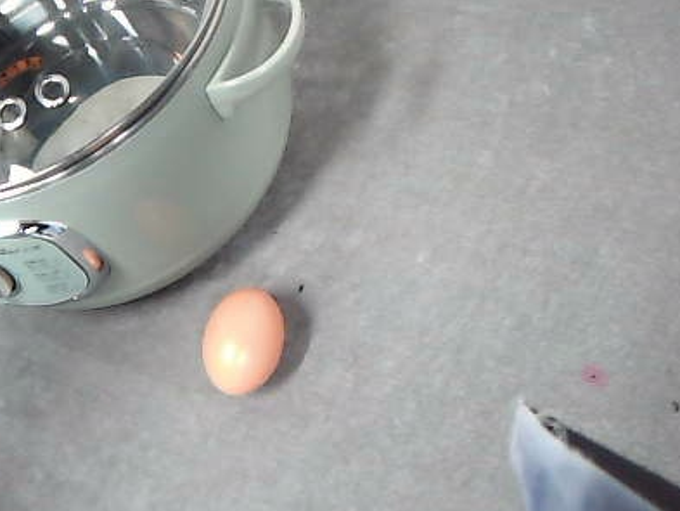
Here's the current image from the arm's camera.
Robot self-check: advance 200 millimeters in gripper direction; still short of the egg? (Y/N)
Y
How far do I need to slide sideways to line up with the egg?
left 9 millimeters
